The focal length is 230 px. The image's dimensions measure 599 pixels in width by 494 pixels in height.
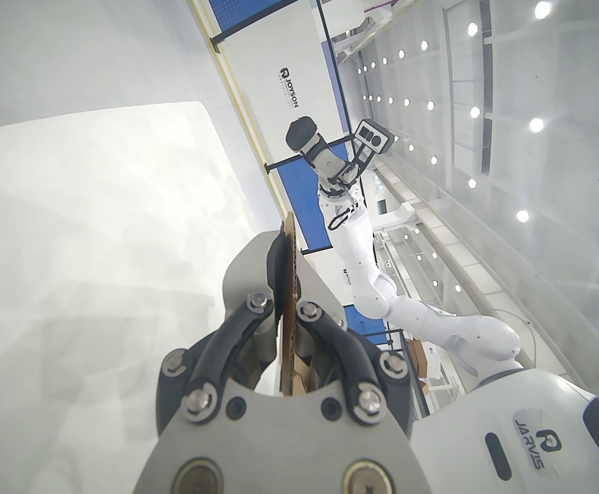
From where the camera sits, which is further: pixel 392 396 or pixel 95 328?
pixel 95 328

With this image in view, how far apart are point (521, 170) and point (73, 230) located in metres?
5.321

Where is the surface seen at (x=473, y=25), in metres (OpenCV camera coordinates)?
(3.084, -3.719, 3.207)

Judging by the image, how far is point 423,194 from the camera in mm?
5993

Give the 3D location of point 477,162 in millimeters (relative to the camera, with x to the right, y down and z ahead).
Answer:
(3752, -1743, 4195)

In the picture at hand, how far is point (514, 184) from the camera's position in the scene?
3.576 m

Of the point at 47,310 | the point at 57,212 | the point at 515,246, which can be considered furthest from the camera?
the point at 515,246

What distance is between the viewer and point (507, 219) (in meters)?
3.898

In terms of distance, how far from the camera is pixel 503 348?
0.461m

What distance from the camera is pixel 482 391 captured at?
404 mm

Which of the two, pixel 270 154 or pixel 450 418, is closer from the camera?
pixel 450 418

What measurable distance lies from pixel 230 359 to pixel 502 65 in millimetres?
5394

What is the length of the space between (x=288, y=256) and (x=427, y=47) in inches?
257.94

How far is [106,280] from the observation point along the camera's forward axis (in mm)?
215

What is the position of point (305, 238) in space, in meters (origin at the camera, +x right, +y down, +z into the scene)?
(0.309, -0.208, 3.655)

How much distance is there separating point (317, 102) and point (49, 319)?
302.7 centimetres

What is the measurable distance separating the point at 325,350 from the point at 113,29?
1.760 meters

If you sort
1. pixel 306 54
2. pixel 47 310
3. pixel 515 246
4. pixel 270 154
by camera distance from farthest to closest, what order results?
pixel 515 246, pixel 270 154, pixel 306 54, pixel 47 310

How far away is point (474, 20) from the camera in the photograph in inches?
124.39

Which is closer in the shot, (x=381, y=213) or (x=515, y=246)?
(x=515, y=246)

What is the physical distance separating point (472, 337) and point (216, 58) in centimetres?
314.1

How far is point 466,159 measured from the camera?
14.440 ft

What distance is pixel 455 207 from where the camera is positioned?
5.045m
